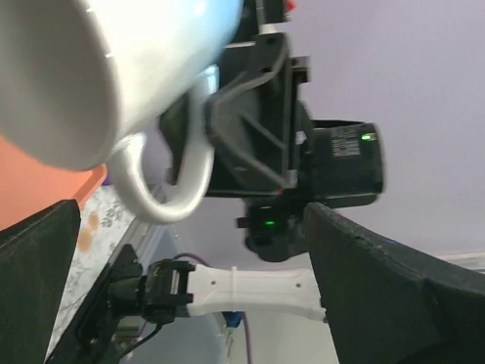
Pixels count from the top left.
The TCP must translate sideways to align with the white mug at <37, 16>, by 49mm left.
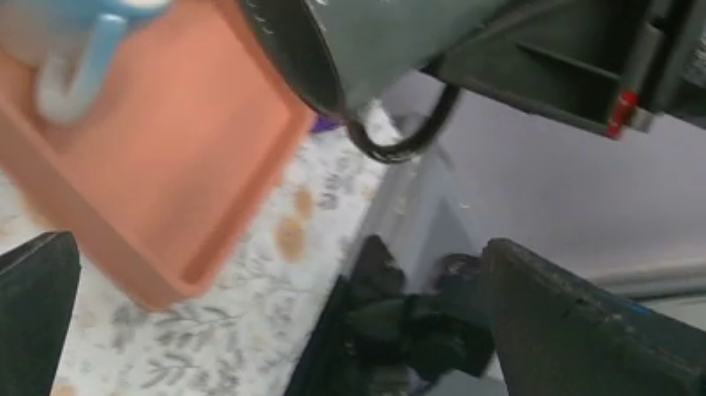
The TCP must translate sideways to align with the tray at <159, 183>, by 85mm left.
